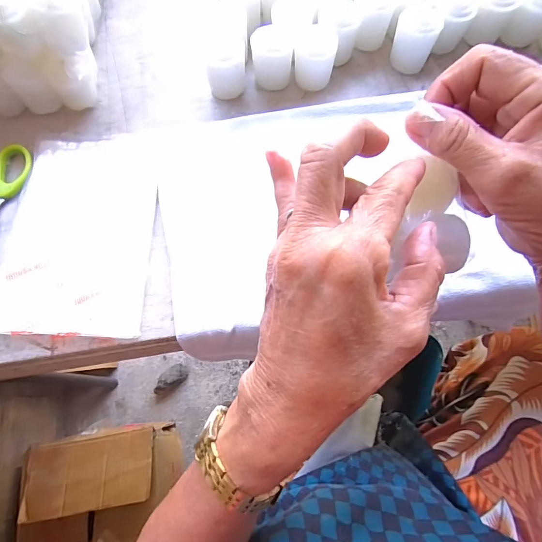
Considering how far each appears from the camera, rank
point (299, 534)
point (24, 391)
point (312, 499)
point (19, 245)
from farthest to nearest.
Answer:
point (24, 391)
point (19, 245)
point (312, 499)
point (299, 534)

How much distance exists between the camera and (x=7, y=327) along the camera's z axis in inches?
10.99

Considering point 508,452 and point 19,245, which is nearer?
point 19,245

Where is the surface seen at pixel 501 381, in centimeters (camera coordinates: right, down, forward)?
(27.0, 12.9, 42.8)

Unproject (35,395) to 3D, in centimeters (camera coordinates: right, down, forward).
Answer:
(-55.6, 29.2, 86.1)

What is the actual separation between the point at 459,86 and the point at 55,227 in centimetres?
30.5

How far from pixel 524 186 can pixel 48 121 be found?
0.40m

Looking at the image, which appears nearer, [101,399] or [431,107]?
[431,107]

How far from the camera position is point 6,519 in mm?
709

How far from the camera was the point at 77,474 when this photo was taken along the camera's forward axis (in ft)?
2.38

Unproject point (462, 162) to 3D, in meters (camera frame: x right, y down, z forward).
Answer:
(0.093, -0.053, 0.177)

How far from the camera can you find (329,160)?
152mm

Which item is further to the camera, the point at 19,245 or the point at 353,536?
the point at 19,245

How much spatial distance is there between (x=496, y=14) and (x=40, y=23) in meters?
0.40

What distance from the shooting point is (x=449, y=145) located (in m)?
0.18

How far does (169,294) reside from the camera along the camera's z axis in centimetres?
29.2

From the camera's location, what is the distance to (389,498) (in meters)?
0.27

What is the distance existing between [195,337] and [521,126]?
241 mm

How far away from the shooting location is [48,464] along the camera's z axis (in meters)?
0.73

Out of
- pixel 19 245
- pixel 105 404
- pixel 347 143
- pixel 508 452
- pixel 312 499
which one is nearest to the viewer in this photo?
pixel 347 143

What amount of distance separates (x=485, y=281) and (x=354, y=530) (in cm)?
20.8

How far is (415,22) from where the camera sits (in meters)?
0.33

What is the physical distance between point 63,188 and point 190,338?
6.86 inches
